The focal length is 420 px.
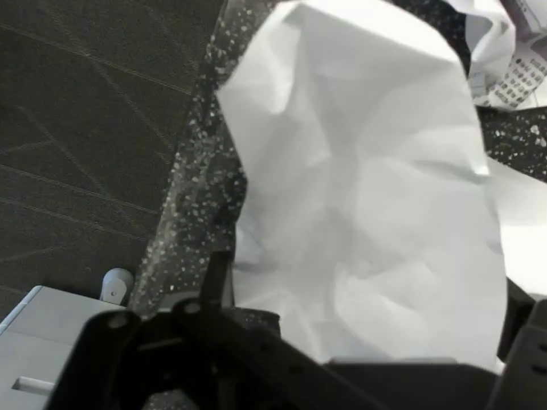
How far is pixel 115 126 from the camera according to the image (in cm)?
97.1

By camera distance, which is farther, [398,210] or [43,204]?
[43,204]

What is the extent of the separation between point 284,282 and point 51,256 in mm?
1056

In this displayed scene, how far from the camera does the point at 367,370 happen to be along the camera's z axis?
93 millimetres

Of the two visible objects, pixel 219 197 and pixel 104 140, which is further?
pixel 104 140

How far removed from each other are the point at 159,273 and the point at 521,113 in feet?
0.552

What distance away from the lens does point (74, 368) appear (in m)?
0.089

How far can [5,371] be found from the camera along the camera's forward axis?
0.729m

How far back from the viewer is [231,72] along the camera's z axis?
6.37 inches

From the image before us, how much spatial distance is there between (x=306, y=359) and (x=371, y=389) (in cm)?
1.5

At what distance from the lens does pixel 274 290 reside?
15.1cm

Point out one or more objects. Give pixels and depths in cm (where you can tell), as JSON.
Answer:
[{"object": "printed wad", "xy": [520, 68], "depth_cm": 14.9}, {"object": "large wad", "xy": [366, 142]}]

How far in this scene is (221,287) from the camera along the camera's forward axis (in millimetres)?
127

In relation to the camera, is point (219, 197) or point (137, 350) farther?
point (219, 197)

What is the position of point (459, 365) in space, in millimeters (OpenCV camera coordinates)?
(42, 37, 96)

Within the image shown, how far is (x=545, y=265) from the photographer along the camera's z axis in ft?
0.653

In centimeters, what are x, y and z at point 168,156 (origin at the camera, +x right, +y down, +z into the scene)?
(-25.3, -11.6, 100.3)

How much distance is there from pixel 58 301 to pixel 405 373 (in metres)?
1.048
